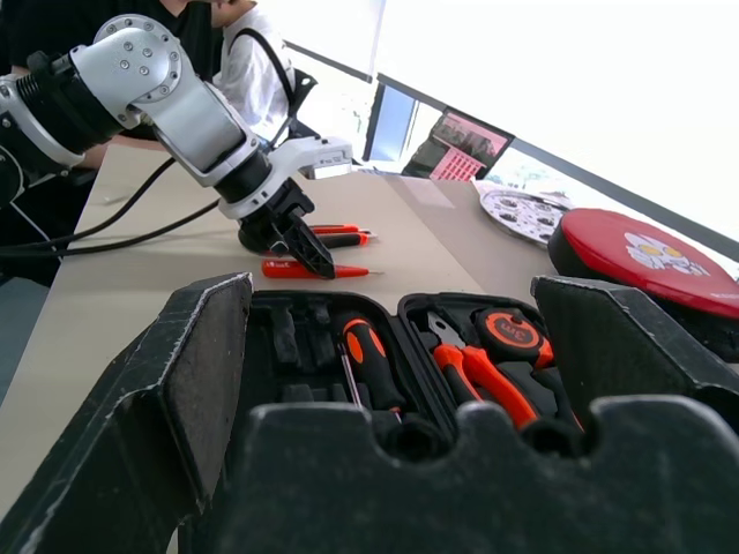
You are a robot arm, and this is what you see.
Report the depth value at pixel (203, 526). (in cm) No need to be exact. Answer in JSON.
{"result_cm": 17}
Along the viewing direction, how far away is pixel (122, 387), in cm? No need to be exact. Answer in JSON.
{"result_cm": 6}
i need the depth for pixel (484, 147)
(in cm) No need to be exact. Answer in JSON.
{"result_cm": 104}
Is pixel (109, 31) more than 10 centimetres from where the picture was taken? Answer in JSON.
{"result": true}
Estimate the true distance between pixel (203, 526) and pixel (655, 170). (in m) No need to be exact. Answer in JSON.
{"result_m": 0.96}
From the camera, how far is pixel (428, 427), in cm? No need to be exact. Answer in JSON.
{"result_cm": 5}
